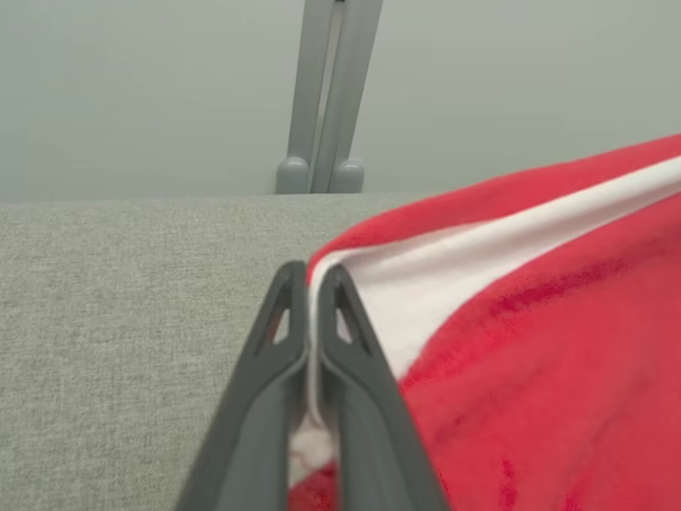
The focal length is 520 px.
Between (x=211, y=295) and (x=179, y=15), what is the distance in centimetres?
37.3

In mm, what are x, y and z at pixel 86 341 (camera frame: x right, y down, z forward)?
(-96, 33, 187)

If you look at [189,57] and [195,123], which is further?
[195,123]

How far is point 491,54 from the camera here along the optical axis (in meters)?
0.597

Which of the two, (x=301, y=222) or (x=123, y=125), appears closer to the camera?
(x=301, y=222)

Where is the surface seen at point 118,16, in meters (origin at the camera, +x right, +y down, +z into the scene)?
(-0.209, -0.226, 0.462)

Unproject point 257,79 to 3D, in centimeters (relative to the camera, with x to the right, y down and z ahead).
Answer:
(-8.9, -19.0, 54.3)

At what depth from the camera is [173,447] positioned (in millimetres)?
160

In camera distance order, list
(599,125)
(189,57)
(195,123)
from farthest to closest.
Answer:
1. (599,125)
2. (195,123)
3. (189,57)

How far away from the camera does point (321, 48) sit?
54.4 cm

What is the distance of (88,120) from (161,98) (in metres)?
0.079

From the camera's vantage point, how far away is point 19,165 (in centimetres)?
51.8

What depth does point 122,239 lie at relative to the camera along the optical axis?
244 mm

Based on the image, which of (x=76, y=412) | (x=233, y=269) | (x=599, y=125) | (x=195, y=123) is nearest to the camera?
(x=76, y=412)

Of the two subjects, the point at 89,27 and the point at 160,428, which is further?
the point at 89,27

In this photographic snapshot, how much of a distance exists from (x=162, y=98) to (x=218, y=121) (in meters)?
0.065

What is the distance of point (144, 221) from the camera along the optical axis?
0.263 meters

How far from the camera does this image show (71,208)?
0.264 meters

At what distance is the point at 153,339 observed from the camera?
193 mm

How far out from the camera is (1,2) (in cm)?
42.5

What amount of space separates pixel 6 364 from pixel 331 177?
1.652 ft

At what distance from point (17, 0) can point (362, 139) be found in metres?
0.381

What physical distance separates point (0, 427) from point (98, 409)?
3.0cm
